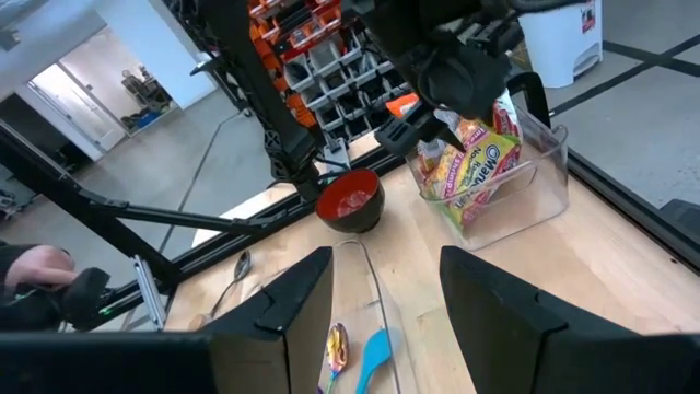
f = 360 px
(1) Is pixel [486, 271] more distant from the camera than 200 millimeters? Reply YES or NO.
Solution: NO
(2) Does pixel [202, 170] lie beyond 2000 millimeters of the camera? Reply YES or NO.
Solution: YES
(3) Estimate the true distance between pixel [429, 35] and pixel [571, 189]. (in millimeters)
Solution: 272
(4) how far between pixel [303, 325] and pixel [76, 33]
(in millimeters)
Solution: 6140
(5) Distance from pixel [202, 170] to pixel [486, 271] in millimeters?
Solution: 4016
(6) Can you tell how far pixel [428, 288] is from the camera in millimeters?
Solution: 440
